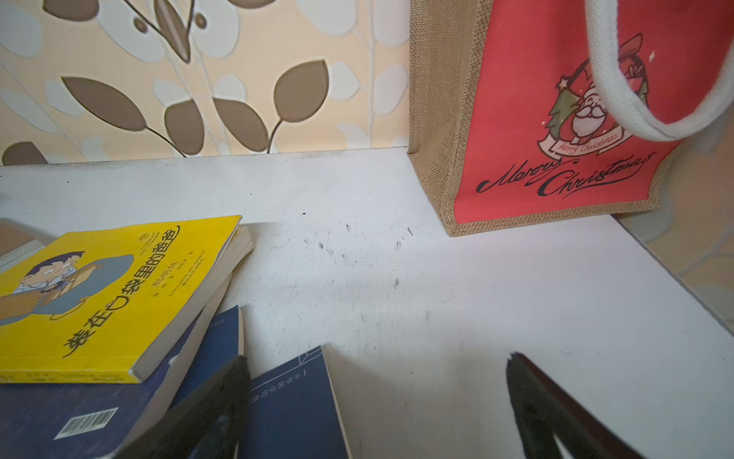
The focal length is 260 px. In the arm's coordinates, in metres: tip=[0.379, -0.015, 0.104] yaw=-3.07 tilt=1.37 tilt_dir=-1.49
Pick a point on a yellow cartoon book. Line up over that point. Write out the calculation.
Yellow cartoon book: at (100, 301)
Where the gripper would land: (383, 447)
Error right in the image ≈ -0.219 m
Error up in the image ≈ 0.078 m
Image right, in the arm's axes = (cos(yaw), sin(yaw)) = (cos(-3.07), sin(-3.07)) = (-0.997, -0.072)
Image up, in the arm's axes = (-sin(yaw), cos(yaw)) = (0.072, -0.997)
Move = error right * image right + error up * image up = -0.219 * (-0.997, -0.072) + 0.078 * (0.072, -0.997) = (0.224, -0.062) m
Goal = tip + move = (0.379, -0.015) + (0.224, -0.062) = (0.603, -0.077) m
Distance to move = sqrt(0.224^2 + (-0.062)^2) = 0.232 m
Already lined up (within 0.02 m)? 0.232 >= 0.02, so no
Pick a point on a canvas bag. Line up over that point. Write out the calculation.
Canvas bag: at (539, 139)
Where the gripper would land: (383, 447)
Error right in the image ≈ 0.149 m
Error up in the image ≈ 0.185 m
Image right, in the arm's axes = (cos(yaw), sin(yaw)) = (cos(-3.07), sin(-3.07)) = (-0.997, -0.072)
Image up, in the arm's axes = (-sin(yaw), cos(yaw)) = (0.072, -0.997)
Move = error right * image right + error up * image up = 0.149 * (-0.997, -0.072) + 0.185 * (0.072, -0.997) = (-0.135, -0.195) m
Goal = tip + move = (0.379, -0.015) + (-0.135, -0.195) = (0.244, -0.210) m
Distance to move = sqrt((-0.135)^2 + (-0.195)^2) = 0.237 m
Already lined up (within 0.02 m)? 0.237 >= 0.02, so no
